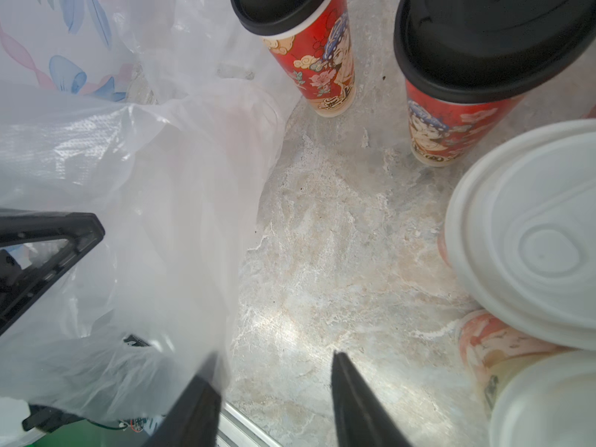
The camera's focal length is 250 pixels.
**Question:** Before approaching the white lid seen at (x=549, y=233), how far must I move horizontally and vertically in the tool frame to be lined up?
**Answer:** 108 mm to the right, then 39 mm up

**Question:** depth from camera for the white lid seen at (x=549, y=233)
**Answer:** around 101 mm

